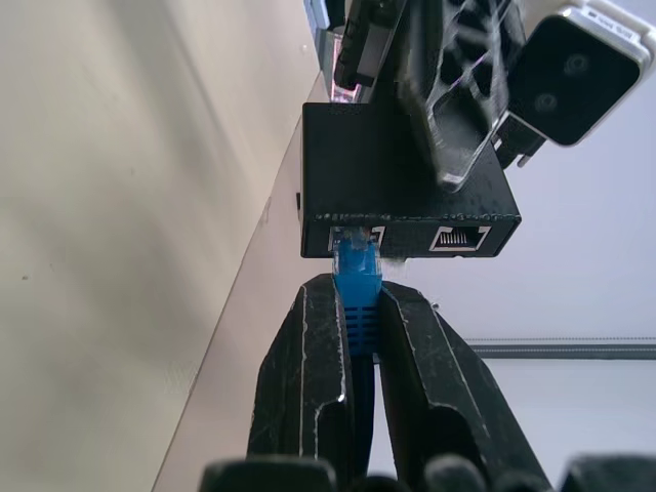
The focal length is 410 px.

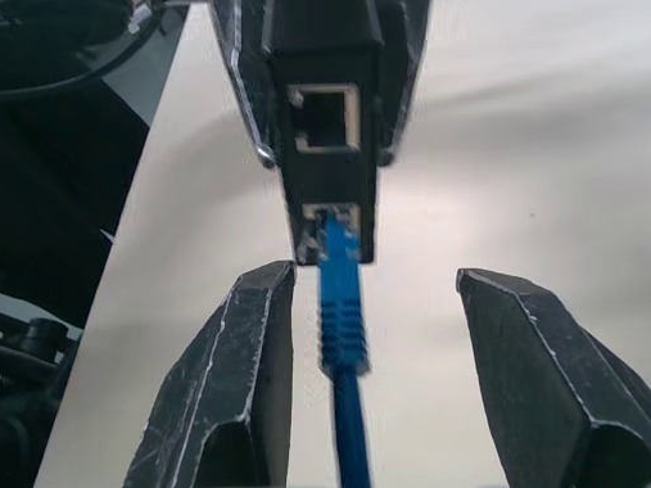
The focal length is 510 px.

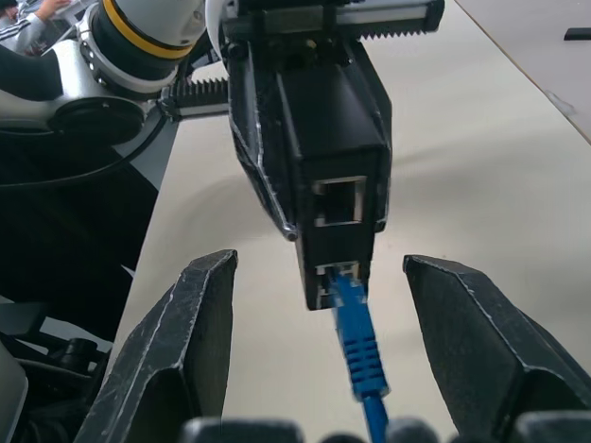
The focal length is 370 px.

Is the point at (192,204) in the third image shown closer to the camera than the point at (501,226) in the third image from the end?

No

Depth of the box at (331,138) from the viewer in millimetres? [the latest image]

About 84 mm

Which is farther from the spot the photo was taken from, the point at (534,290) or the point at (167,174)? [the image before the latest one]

The point at (167,174)

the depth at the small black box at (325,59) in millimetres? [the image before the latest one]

About 79 mm

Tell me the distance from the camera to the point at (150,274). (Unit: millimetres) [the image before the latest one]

About 310 mm

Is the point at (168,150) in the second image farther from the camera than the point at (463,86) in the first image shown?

Yes

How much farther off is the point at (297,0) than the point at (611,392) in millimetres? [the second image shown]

About 22 mm

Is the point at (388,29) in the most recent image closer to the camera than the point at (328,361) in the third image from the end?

No

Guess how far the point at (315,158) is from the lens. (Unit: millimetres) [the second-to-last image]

About 91 mm

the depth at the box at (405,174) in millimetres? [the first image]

About 97 mm

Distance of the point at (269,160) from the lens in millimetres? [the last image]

About 93 mm

